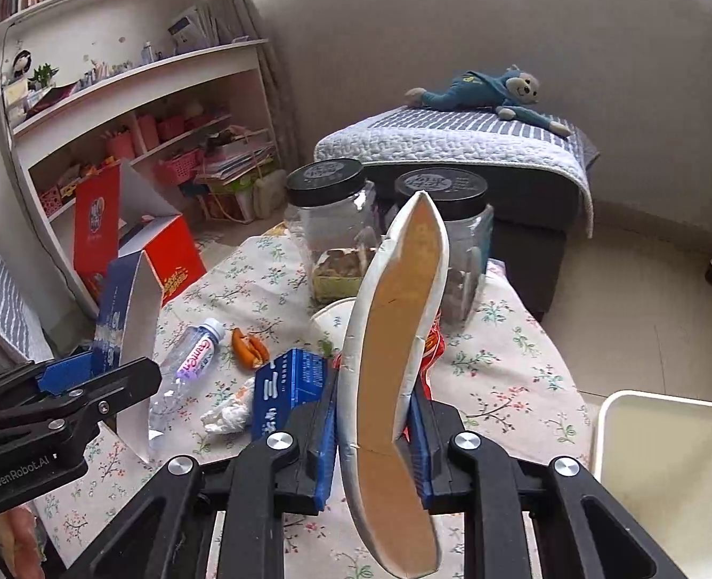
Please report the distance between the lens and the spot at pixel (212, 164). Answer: roughly 1133 millimetres
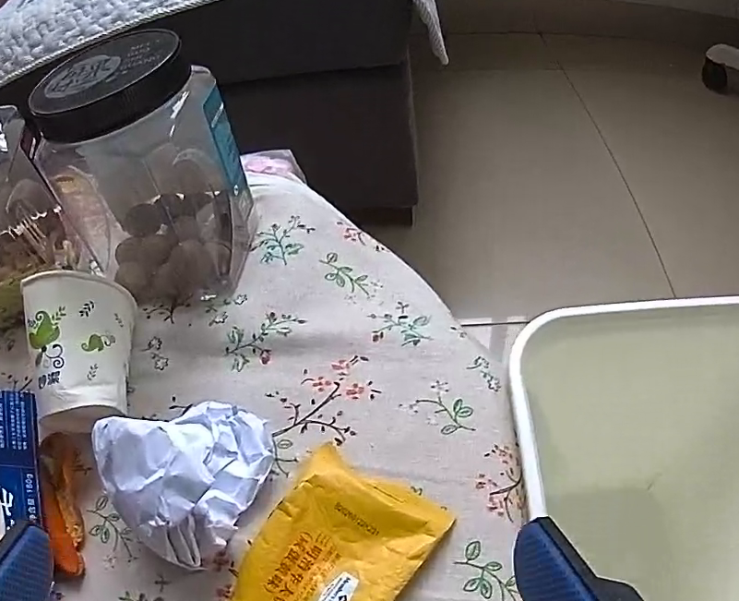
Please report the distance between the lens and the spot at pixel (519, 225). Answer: roughly 746 millimetres
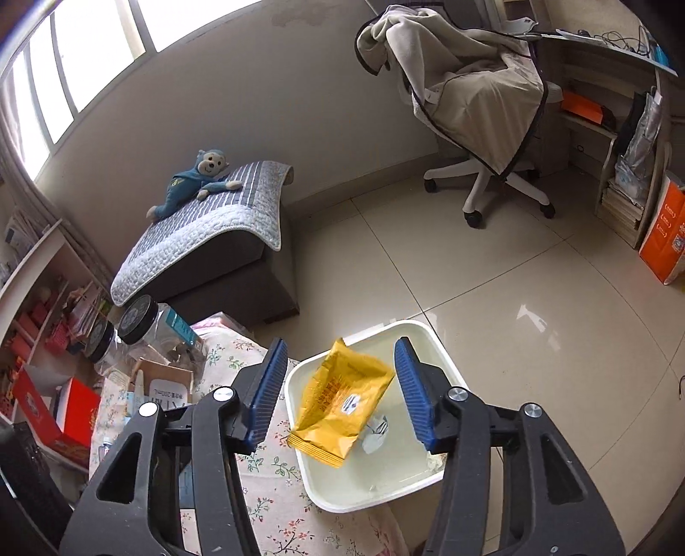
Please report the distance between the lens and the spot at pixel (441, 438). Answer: roughly 63 millimetres
